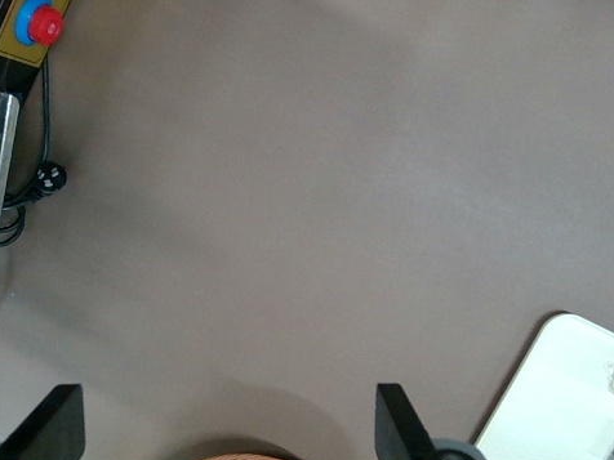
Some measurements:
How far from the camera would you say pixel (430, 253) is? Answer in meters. 0.600 meters
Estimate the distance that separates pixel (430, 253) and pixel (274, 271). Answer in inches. 7.3 inches
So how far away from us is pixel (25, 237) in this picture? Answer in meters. 0.586 meters
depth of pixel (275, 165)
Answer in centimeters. 58.1 centimeters
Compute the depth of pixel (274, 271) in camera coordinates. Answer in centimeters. 60.0 centimeters
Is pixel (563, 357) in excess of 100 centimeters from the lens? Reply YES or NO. NO
